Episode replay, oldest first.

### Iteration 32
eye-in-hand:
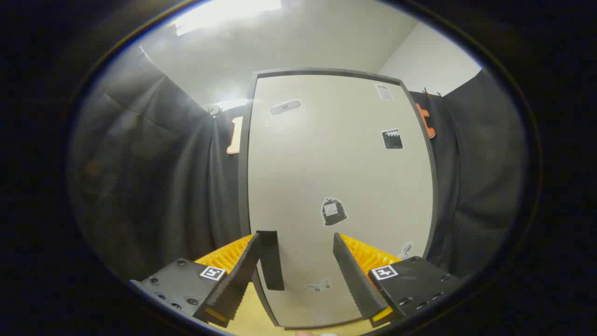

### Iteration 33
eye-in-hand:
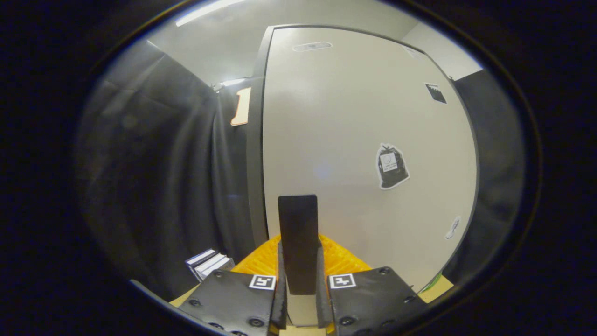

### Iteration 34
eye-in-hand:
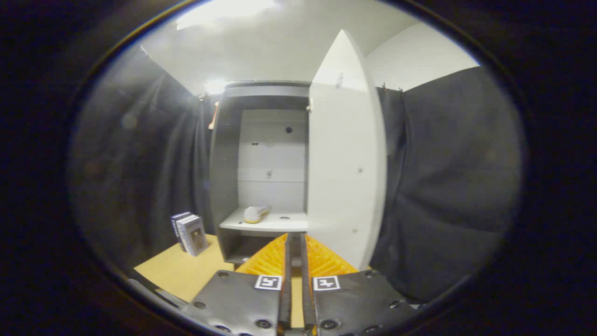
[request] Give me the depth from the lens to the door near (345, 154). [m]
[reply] The camera is separated from the door near (345, 154) by 0.257 meters.
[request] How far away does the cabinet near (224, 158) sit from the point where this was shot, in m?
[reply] Seen from the camera, the cabinet near (224, 158) lies at a depth of 0.538 meters.
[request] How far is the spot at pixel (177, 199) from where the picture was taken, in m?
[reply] The range from the camera to the spot at pixel (177, 199) is 0.805 meters.
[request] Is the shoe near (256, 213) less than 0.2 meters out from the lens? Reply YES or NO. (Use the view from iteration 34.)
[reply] NO
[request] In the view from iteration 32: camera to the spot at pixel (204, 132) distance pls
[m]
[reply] The distance from the camera to the spot at pixel (204, 132) is 0.769 meters.
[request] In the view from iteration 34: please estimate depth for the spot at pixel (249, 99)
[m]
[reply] The depth at the spot at pixel (249, 99) is 0.536 meters.
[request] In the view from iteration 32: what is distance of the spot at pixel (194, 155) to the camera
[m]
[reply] The camera is separated from the spot at pixel (194, 155) by 0.697 meters.
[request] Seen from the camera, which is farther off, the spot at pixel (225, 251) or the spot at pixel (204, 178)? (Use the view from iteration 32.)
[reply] Looking at the spot at pixel (225, 251) and the spot at pixel (204, 178), the one further back is the spot at pixel (204, 178).
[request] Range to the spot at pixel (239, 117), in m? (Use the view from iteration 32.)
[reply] Relative to the camera, the spot at pixel (239, 117) sits at a depth of 0.799 meters.
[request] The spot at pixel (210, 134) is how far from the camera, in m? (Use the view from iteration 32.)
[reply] Seen from the camera, the spot at pixel (210, 134) lies at a depth of 0.838 meters.
